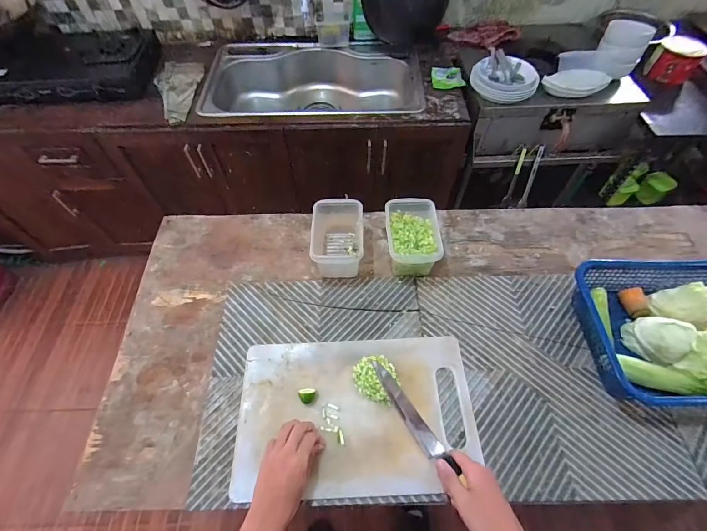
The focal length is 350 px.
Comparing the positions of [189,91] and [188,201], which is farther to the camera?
[188,201]

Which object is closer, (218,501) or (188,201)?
(218,501)

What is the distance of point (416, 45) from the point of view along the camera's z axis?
136.0cm

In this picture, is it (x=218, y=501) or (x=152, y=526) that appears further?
(x=152, y=526)

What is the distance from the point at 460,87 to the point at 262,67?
813 millimetres

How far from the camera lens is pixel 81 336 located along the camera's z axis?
5.516 feet

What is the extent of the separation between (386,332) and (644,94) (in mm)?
1254

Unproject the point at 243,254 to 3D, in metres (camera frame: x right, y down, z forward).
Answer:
(-0.255, -0.025, 0.801)

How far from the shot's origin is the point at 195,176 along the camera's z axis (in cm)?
137.8

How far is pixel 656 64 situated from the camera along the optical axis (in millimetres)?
1270

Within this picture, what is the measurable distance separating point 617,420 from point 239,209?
54.47 inches

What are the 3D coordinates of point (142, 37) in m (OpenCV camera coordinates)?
(-0.834, -0.901, 1.372)

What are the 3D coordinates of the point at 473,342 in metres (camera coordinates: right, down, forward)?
(0.230, 0.147, 0.665)

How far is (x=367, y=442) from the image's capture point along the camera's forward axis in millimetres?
570

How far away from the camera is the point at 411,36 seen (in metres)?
1.347

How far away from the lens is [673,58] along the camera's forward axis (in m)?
1.241

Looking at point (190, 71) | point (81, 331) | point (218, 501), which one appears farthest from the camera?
point (81, 331)

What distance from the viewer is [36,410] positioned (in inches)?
58.99

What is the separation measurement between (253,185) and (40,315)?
1311mm

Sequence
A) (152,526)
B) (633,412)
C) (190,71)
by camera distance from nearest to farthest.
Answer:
(633,412) → (152,526) → (190,71)

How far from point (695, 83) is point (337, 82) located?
1319 mm

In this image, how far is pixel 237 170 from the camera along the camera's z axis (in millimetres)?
1378

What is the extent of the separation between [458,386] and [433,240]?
0.285m
